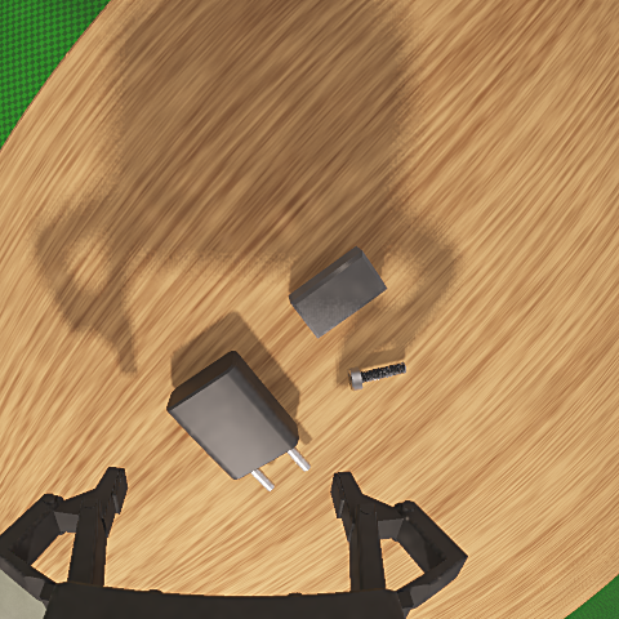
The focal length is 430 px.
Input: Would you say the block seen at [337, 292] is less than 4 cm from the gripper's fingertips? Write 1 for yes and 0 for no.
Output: 0
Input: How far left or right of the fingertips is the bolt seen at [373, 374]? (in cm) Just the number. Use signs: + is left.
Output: -5.8
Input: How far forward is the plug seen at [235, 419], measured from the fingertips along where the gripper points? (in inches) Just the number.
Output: 0.6
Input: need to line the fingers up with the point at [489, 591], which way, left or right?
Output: right
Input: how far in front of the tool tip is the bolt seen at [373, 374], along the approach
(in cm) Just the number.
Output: 2.7
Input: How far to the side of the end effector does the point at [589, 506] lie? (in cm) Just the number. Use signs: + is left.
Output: -23.9
